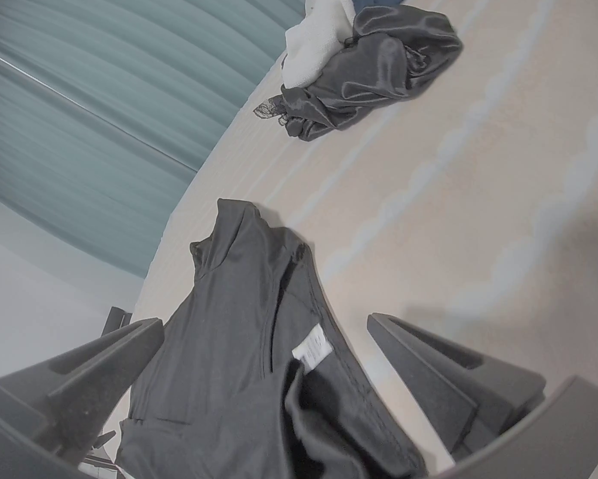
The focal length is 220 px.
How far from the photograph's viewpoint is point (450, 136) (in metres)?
0.13

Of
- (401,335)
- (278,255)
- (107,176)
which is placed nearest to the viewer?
(401,335)

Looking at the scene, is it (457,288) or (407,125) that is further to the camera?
(407,125)

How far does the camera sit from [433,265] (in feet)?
0.38

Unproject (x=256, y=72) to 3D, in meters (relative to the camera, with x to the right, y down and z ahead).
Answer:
(-0.243, -1.081, 1.182)

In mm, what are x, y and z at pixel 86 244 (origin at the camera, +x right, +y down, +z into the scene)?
(-2256, 130, 1738)

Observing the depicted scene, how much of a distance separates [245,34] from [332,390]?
1639 mm

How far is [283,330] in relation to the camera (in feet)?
0.59

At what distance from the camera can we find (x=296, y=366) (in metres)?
0.15

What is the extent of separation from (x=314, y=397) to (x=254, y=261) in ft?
0.50

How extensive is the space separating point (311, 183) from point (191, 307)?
28.0cm

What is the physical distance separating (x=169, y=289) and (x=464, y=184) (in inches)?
25.14

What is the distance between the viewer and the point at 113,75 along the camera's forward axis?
89.9 cm

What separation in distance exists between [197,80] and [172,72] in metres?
0.18

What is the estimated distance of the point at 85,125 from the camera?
1042 millimetres

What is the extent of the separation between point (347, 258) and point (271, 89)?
67.5 centimetres

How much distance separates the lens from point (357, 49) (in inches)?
7.24

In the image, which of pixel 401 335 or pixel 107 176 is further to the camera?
pixel 107 176

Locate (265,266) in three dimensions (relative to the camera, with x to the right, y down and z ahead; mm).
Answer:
(-33, 27, 220)

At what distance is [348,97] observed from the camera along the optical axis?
20.1cm

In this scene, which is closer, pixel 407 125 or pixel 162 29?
pixel 407 125

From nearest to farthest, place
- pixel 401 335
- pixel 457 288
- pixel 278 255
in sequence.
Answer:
pixel 401 335 → pixel 457 288 → pixel 278 255

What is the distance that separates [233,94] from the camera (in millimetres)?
1244
